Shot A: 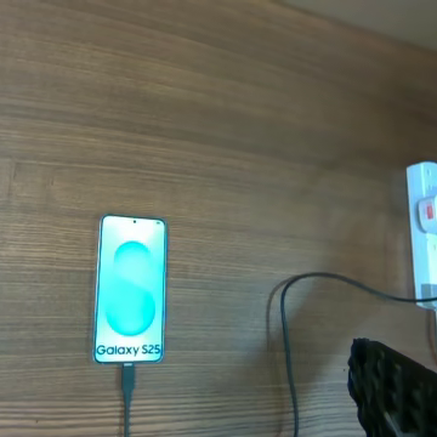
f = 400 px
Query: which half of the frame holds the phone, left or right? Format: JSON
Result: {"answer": "left"}
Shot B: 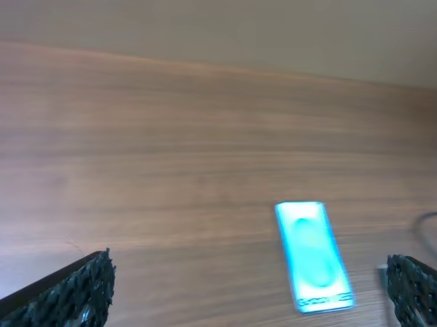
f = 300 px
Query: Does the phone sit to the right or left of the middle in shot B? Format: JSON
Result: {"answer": "right"}
